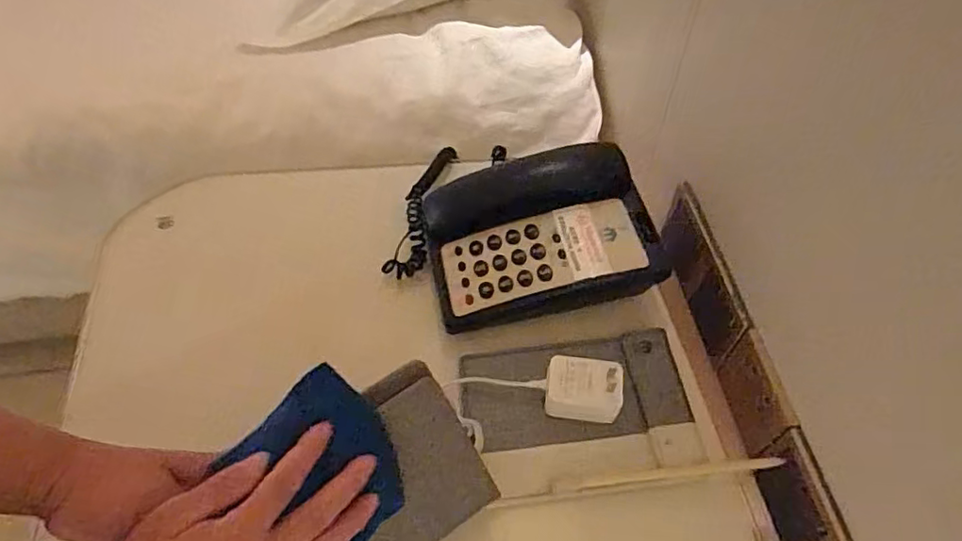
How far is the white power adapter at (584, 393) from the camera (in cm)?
49.6
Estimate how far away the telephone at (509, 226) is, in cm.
57.3
